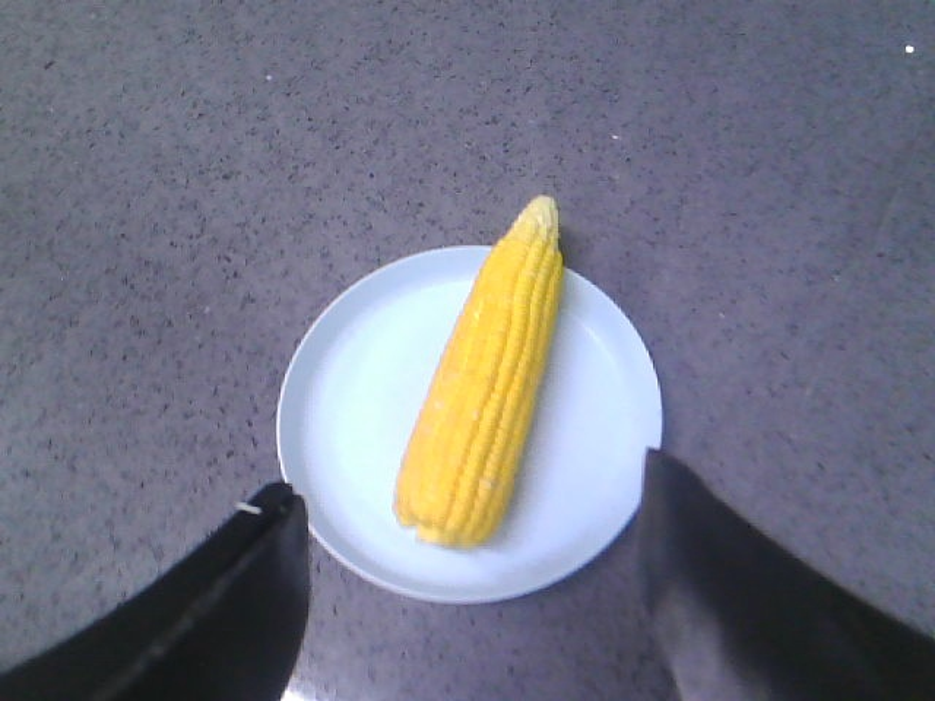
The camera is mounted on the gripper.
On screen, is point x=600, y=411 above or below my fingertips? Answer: above
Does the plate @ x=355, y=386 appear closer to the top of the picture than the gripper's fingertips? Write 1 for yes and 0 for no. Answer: 1
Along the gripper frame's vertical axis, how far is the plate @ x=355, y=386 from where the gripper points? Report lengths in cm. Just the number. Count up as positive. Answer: -8.4
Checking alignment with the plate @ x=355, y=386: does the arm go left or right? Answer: left
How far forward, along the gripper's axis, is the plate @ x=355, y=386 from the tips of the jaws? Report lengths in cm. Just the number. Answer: 23.9
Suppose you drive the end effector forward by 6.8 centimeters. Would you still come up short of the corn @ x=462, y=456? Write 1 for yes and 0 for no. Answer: 1
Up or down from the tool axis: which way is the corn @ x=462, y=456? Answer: down
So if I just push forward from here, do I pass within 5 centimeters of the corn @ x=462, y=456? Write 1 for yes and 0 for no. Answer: 0
